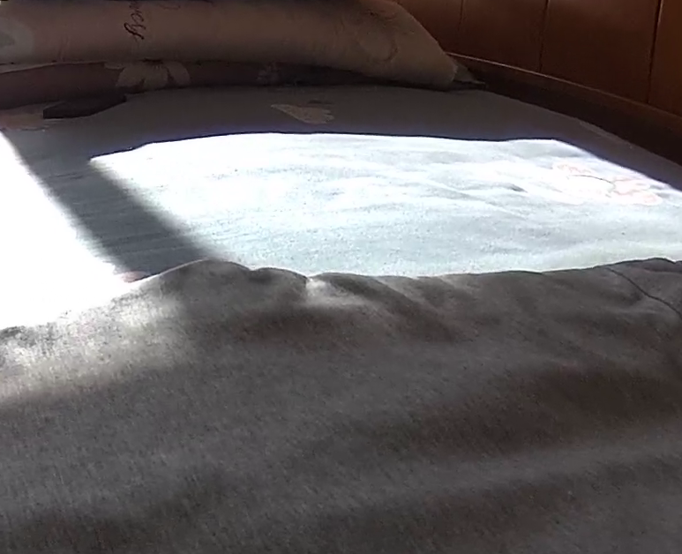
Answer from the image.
Tell me if the spot at <106, 106> is farther away than the spot at <183, 497>.

Yes.

Tell me if the spot at <327, 134> is farther away than the spot at <281, 272>.

Yes.

Tell me if the spot at <92, 159> is farther away than the spot at <214, 342>.

Yes.

Estimate the camera's range to the spot at <204, 122>. In m, please.

About 0.764 m.

